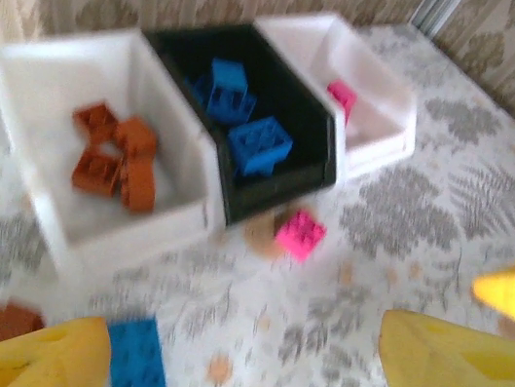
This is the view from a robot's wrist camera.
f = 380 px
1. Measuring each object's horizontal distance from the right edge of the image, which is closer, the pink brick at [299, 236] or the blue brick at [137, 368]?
the pink brick
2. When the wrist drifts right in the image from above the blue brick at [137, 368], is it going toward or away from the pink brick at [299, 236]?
toward
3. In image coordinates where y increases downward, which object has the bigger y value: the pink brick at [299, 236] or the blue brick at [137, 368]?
the blue brick
